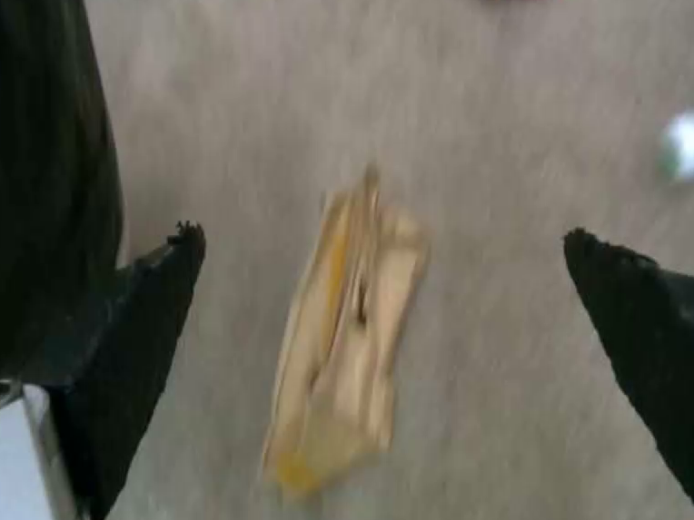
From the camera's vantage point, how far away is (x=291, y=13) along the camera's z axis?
47.4 centimetres

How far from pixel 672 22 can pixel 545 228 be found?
187 millimetres

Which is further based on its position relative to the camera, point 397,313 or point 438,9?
point 438,9

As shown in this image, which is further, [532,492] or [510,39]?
[510,39]

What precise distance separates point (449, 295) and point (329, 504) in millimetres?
142

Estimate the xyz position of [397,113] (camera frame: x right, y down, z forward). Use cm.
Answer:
(4.6, -10.0, 39.9)

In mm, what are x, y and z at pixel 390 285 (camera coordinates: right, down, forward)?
(32, 14, 327)

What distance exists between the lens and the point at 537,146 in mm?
357

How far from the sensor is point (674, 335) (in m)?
0.085

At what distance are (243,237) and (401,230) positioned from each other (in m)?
0.144

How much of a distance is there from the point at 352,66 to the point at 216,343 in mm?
234

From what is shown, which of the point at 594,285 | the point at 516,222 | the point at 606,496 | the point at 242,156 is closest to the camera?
the point at 594,285

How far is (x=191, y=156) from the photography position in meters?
0.439

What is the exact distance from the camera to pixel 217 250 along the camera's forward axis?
39.5cm

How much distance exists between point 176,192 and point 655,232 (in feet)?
1.333

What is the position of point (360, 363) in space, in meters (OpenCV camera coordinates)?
(0.009, 0.054, 0.310)

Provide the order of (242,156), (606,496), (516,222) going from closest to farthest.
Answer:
(606,496) < (516,222) < (242,156)

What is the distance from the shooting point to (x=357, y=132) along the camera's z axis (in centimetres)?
40.3

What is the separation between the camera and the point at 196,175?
42.9 cm

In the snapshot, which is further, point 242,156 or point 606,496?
point 242,156

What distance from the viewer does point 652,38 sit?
0.365 metres

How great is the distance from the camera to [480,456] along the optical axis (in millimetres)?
295

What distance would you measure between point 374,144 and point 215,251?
0.523 feet
